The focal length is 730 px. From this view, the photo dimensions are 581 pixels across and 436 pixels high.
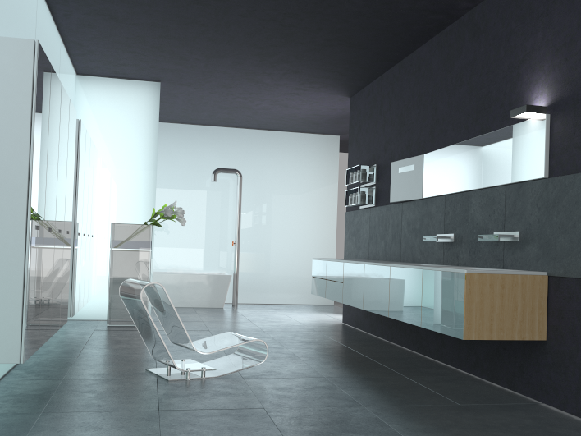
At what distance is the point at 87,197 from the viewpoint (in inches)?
376

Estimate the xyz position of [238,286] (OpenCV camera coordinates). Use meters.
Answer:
(-1.06, 1.40, 14.94)

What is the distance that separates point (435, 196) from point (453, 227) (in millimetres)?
669

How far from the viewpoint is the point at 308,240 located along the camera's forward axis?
52.5 feet

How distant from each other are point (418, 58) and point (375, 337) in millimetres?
3880

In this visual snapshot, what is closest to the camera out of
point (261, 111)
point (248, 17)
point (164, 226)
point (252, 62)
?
point (248, 17)

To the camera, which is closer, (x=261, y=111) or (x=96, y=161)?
(x=96, y=161)

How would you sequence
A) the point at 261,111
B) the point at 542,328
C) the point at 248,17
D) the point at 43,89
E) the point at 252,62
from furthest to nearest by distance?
the point at 261,111
the point at 252,62
the point at 248,17
the point at 542,328
the point at 43,89

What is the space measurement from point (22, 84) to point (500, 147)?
162 inches

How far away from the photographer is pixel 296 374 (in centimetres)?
695

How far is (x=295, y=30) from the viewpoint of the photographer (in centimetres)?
867

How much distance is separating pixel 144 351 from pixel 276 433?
12.8 feet

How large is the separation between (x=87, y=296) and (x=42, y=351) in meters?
2.20

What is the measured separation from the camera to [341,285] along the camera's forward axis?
9405 millimetres

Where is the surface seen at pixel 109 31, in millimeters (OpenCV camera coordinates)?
(-2208, -2279, 9111)

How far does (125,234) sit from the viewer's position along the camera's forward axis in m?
10.8

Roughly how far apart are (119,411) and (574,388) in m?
3.39

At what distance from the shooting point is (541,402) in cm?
589

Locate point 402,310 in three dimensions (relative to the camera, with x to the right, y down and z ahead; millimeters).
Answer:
(1104, 914, 7099)

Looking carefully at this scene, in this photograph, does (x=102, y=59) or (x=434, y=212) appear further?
(x=102, y=59)

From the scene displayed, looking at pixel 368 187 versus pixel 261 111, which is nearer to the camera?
pixel 368 187

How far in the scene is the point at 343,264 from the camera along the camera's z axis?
9.37 meters

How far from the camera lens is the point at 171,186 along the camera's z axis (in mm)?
15477
